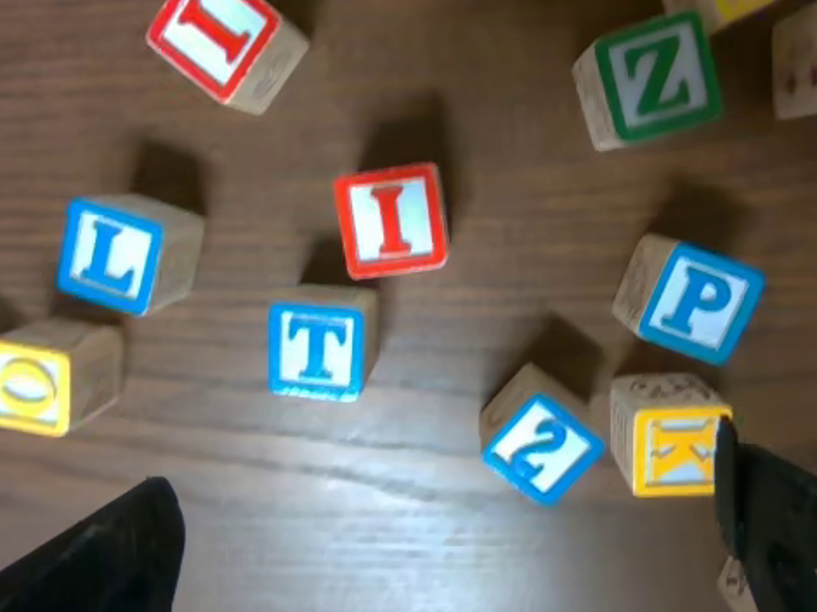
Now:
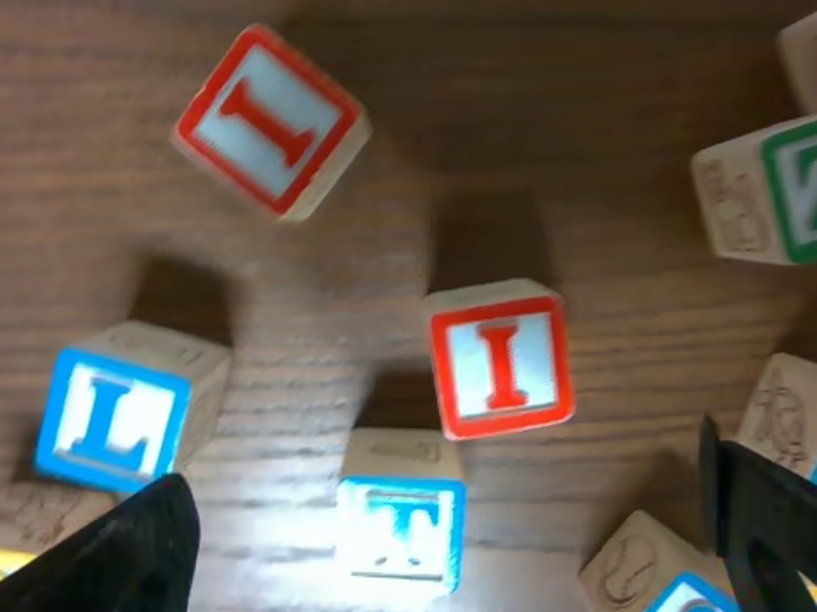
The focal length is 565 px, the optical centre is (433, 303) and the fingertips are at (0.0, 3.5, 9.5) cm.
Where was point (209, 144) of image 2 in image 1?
[170, 45]
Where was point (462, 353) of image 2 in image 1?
[360, 209]
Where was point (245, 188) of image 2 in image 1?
[198, 79]
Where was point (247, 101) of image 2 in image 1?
[198, 11]
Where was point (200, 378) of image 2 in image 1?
[174, 228]
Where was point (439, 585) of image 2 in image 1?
[346, 392]
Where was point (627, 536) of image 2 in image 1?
[514, 380]
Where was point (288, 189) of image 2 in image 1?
[230, 80]
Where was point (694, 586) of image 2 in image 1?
[547, 407]
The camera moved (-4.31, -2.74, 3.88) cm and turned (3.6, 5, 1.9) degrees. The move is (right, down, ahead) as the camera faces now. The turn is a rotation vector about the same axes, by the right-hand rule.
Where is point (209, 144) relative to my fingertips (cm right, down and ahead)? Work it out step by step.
Match in image 1: (170, 45)
Lens distortion: small
Corrected for the turn = (170, 45) rotated by (-3.6, -5, -1.9) degrees = (107, 86)
Disparity in x = 107 - 209 = -102 px
Pixels from centre = 107 - 433 = -326 px
Depth = (focal length × move right - pixels from centre × move ahead) / disparity = (565 × (-4.31) - (-326) × 3.88) / (-102) = (-2435.15 - (-1264.88)) / (-102) = -1170.27 / (-102) = 11.5 cm
Right of the camera = (x - centre x) × depth / focal length = (209 - 433) × 11.5 / 565 = -4.6 cm
Down from the camera = (y - centre y) × depth / focal length = (144 - 303) × 11.5 / 565 = -3.2 cm
From the fingertips = (right, down, depth) - fingertips = (-4.6, -3.2, 11.5) - (0.0, 3.5, 9.5) = (-4.6, -6.7, 2.0) cm
Between the fingers? no
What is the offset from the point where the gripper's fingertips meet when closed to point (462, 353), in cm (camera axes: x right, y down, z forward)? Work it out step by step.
Match in image 1: (360, 209)
Lens distortion: small
Corrected for the turn = (360, 209) rotated by (-3.6, -5, -1.9) degrees = (307, 247)
Disparity in x = 307 - 462 = -155 px
Pixels from centre = 307 - 433 = -126 px
Depth = (focal length × move right - pixels from centre × move ahead) / disparity = (565 × (-4.31) - (-126) × 3.88) / (-155) = (-2435.15 - (-488.88)) / (-155) = -1946.27 / (-155) = 12.6 cm
Right of the camera = (x - centre x) × depth / focal length = (462 - 433) × 12.6 / 565 = 0.6 cm
Down from the camera = (y - centre y) × depth / focal length = (353 - 303) × 12.6 / 565 = 1.1 cm
From the fingertips = (right, down, depth) - fingertips = (0.6, 1.1, 12.6) - (0.0, 3.5, 9.5) = (0.6, -2.4, 3.1) cm
Between the fingers? no
